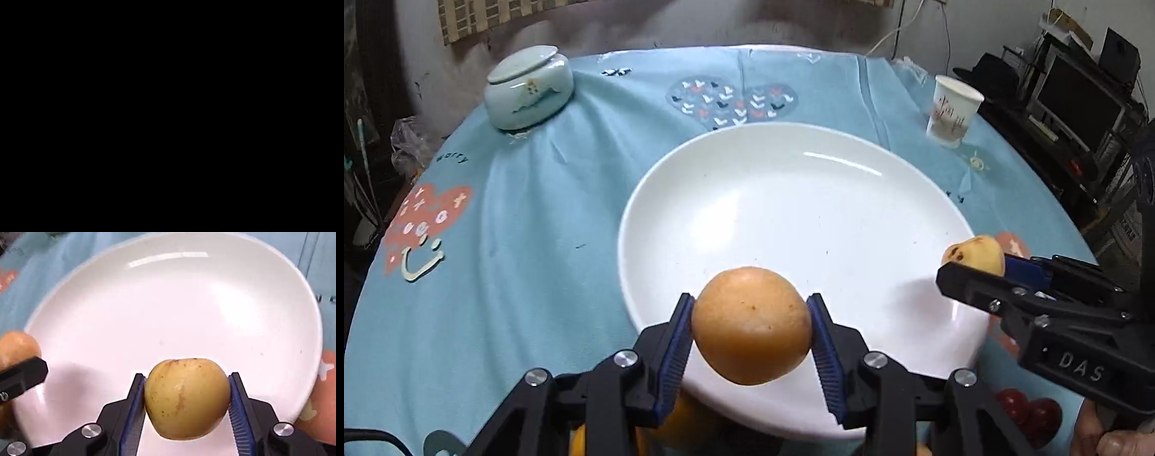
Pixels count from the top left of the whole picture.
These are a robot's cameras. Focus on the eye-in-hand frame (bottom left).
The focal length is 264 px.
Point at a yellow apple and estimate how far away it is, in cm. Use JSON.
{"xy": [187, 398], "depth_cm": 9.5}
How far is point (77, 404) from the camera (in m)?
0.191
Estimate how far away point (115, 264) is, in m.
0.282
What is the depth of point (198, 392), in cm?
9.6
